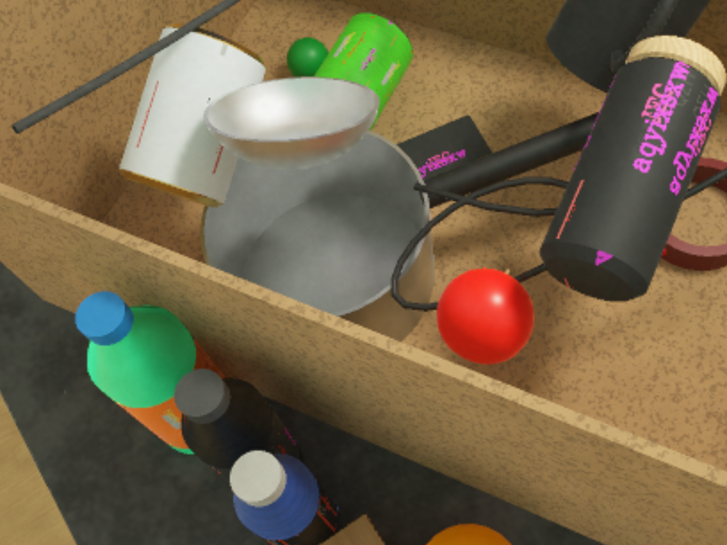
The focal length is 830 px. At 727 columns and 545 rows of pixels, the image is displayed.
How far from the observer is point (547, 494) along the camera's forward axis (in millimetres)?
523

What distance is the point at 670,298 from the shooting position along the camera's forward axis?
64.7 centimetres

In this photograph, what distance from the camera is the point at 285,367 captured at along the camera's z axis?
0.552 metres

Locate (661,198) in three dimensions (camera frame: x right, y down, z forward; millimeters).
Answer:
(165, -40, 451)

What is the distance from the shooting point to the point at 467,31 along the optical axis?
2.608 feet

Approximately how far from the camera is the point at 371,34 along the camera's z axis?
0.734 meters

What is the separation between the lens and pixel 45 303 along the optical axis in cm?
73.3

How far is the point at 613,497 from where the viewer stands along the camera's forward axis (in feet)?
1.520

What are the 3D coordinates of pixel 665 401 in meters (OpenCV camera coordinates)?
(0.228, 0.097, 0.608)

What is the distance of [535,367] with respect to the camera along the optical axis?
2.088 feet

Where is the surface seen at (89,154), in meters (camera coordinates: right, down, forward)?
(-0.226, -0.097, 0.719)

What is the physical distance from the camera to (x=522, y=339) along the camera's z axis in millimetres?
503
